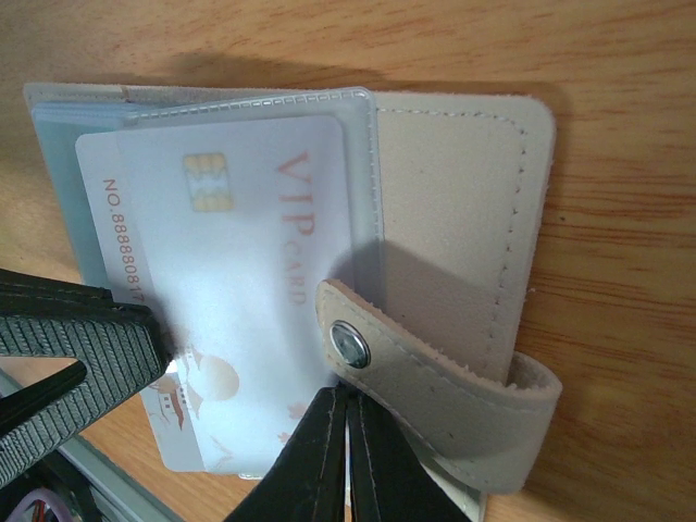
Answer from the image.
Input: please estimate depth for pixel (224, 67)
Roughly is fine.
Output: About 9 centimetres.
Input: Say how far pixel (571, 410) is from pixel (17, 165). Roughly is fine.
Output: My estimate is 22 centimetres.
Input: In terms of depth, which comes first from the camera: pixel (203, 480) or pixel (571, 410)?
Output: Pixel (571, 410), it seems.
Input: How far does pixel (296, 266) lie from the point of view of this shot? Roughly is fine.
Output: Depth: 9 centimetres.
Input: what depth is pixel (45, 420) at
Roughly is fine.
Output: It's roughly 9 centimetres from the lens.
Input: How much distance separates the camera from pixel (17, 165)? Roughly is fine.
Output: I'd say 18 centimetres.
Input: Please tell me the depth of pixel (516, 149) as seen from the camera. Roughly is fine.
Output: That's 6 centimetres.
